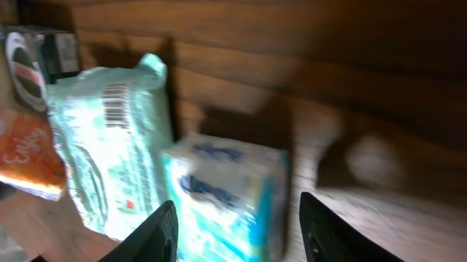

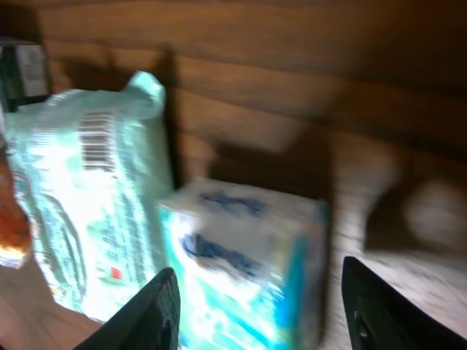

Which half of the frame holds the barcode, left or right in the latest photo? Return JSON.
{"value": "left"}
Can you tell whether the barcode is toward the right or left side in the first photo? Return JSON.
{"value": "left"}
